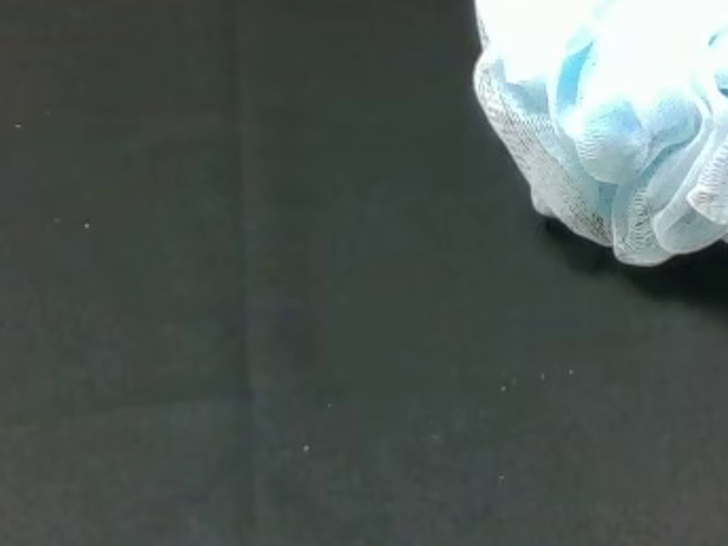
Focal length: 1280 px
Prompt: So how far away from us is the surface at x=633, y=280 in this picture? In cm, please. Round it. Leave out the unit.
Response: 41

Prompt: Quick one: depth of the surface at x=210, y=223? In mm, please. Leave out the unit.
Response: 424

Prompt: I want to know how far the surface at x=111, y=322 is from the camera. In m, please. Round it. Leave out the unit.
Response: 0.40

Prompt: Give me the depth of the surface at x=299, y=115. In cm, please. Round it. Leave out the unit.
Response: 45

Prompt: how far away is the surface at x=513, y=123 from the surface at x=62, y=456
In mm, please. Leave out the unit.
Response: 165

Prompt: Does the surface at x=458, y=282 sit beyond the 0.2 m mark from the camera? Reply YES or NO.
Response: YES

